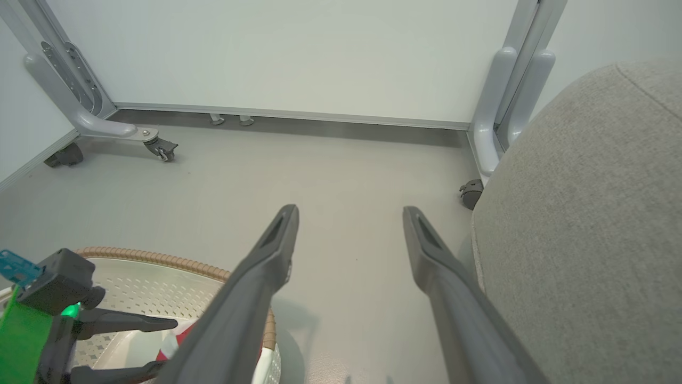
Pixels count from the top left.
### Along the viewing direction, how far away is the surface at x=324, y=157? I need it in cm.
62.7 cm.

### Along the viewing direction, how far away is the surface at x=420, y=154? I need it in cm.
61.8 cm.

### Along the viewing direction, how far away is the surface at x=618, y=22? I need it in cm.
40.0 cm.

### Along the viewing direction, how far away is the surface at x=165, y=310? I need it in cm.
35.0 cm.

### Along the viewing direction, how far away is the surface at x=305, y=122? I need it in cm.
73.6 cm.

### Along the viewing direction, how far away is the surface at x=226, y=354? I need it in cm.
5.5 cm.

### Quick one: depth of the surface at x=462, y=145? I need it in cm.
63.4 cm.

